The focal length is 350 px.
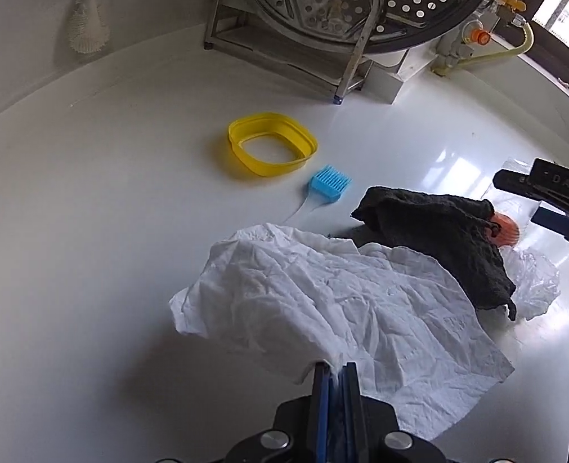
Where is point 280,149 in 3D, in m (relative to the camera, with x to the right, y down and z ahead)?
(-0.005, -0.076, 0.315)

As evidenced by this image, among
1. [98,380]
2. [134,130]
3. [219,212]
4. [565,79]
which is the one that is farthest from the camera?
[565,79]

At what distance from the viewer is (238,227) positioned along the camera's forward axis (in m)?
0.245

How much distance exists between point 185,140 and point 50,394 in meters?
0.229

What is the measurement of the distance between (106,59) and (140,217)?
22.5 centimetres

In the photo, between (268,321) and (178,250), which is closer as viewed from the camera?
(268,321)

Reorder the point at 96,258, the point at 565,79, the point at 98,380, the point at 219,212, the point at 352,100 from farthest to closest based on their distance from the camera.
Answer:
the point at 565,79, the point at 352,100, the point at 219,212, the point at 96,258, the point at 98,380

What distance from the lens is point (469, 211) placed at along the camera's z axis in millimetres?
229

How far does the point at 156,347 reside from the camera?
0.584ft

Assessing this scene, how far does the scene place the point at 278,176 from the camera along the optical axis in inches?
11.45

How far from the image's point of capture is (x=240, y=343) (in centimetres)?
13.3

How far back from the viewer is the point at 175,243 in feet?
0.741

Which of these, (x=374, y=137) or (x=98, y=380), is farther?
(x=374, y=137)

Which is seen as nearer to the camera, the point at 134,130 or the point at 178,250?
the point at 178,250

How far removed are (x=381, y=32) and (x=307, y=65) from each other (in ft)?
0.338

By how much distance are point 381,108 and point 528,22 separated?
59.5 cm

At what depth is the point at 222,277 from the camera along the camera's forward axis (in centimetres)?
14.6

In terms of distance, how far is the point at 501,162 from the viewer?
17.48 inches

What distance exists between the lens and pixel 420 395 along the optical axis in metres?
0.127

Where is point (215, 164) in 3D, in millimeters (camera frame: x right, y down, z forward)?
(-59, -57, 284)

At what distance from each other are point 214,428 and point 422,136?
402 millimetres

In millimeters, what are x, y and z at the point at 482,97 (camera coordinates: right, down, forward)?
(410, -310, 621)
